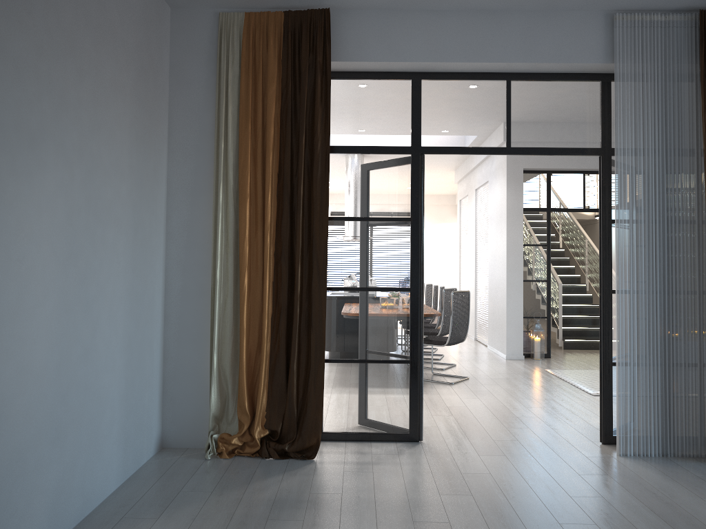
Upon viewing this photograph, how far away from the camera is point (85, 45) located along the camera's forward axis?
298cm

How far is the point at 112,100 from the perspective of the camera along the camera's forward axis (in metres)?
3.32

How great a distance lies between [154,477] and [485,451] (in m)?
2.17

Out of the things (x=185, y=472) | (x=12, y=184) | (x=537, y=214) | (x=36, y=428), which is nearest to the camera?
(x=12, y=184)

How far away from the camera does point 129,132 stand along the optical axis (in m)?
3.57

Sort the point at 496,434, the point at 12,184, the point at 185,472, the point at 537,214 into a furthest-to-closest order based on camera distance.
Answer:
the point at 537,214, the point at 496,434, the point at 185,472, the point at 12,184

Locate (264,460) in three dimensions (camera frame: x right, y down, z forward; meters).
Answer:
(-0.57, 1.37, 3.96)

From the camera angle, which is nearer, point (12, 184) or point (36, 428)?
point (12, 184)

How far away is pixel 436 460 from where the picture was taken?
399 cm

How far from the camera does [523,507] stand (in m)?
3.21

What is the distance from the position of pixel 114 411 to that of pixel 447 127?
2.91 m

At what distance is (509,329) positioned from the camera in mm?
8589

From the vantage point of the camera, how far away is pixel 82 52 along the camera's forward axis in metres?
2.96

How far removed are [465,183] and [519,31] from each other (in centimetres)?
783

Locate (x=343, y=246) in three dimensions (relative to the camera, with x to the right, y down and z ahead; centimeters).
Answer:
(-7, -1, 447)

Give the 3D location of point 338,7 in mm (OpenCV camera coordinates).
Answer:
(-99, -1688, 4283)

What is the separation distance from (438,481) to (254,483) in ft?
3.53

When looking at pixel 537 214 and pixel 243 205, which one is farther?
pixel 537 214

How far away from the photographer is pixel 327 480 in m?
3.59

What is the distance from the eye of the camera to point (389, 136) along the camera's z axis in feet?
14.7

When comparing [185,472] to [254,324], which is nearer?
[185,472]

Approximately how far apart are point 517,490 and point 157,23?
12.1 feet

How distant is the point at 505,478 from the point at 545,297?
18.0 feet
